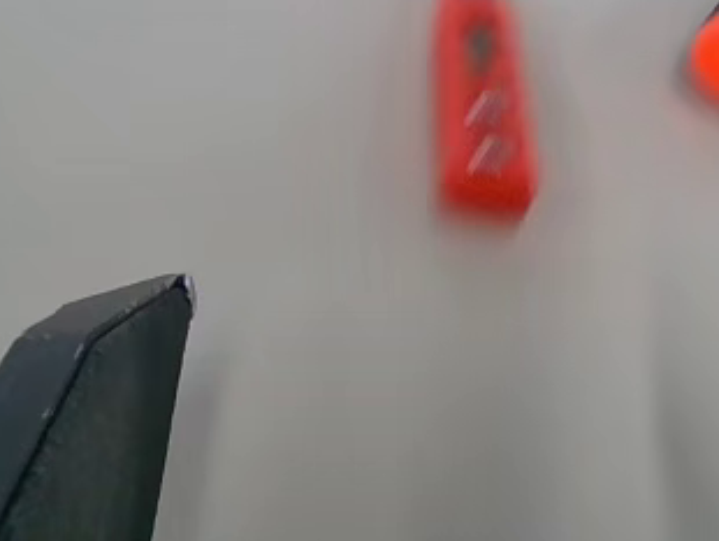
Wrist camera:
Prompt: The point at (x=22, y=426) — depth (m)?
Response: around 0.068 meters

Prompt: The point at (x=481, y=456) — depth (m)?
Response: around 0.129 meters

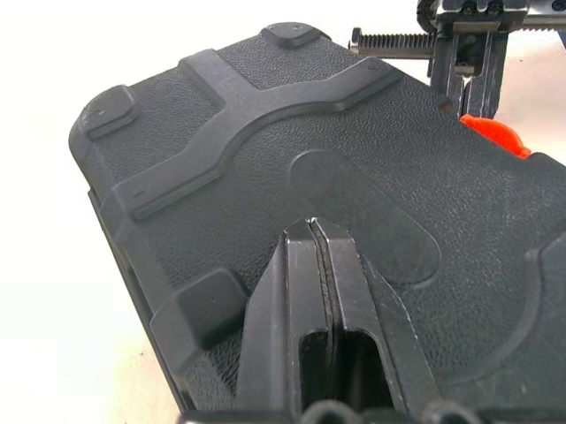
Prompt: The point at (x=168, y=279) — depth (m)?
Response: around 0.110 meters

Prompt: The point at (x=176, y=345) — depth (m)?
Response: around 0.095 meters

